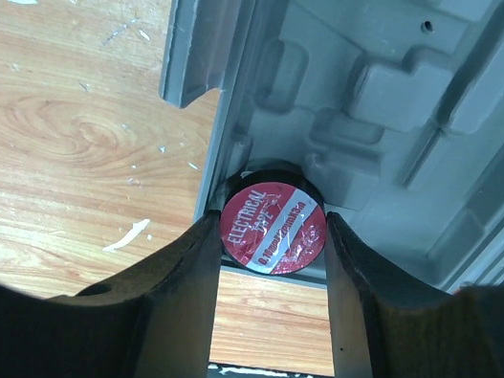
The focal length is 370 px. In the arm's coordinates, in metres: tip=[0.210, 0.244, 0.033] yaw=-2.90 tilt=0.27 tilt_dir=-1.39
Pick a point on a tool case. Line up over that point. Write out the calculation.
Tool case: at (424, 77)
Going straight down, the gripper lands at: (274, 222)
Offset right in the picture: about 0.050 m
Offset up in the picture: about 0.059 m
Picture right, in the arm's axes = (cos(yaw), sin(yaw)) = (cos(-2.90), sin(-2.90)) = (-0.971, -0.239)
Picture up, in the arm's axes = (-sin(yaw), cos(yaw)) = (0.239, -0.971)
Move = offset right * picture right + offset up * picture up = 0.050 * (-0.971, -0.239) + 0.059 * (0.239, -0.971) = (-0.034, -0.069) m
Target = tip + move = (0.210, 0.244) + (-0.034, -0.069) = (0.176, 0.175) m
Distance to move = sqrt((-0.034)^2 + (-0.069)^2) = 0.077 m
Lined up already (within 0.02 m)? 0.077 >= 0.02, so no
